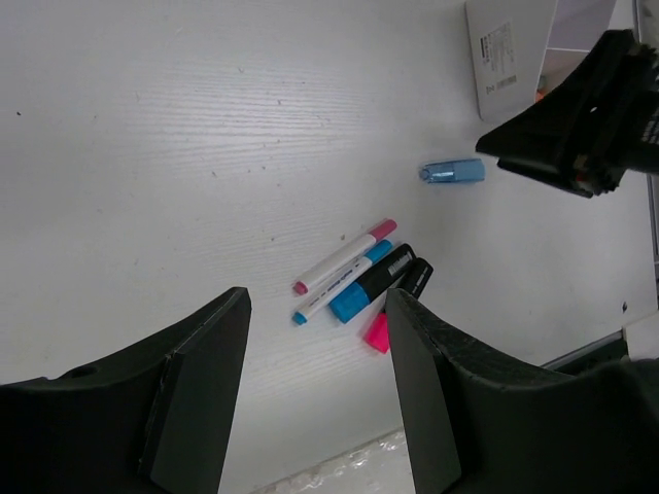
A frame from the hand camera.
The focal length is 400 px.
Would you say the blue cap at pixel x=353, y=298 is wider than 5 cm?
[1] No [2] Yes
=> 1
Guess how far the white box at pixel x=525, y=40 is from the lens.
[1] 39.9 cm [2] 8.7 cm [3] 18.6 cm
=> 1
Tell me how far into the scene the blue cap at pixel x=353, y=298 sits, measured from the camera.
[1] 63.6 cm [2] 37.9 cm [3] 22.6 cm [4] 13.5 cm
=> 2
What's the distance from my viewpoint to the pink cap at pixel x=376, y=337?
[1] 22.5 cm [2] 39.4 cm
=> 2
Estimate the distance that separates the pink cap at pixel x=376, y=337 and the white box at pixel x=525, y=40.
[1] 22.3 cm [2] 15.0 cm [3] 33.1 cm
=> 3
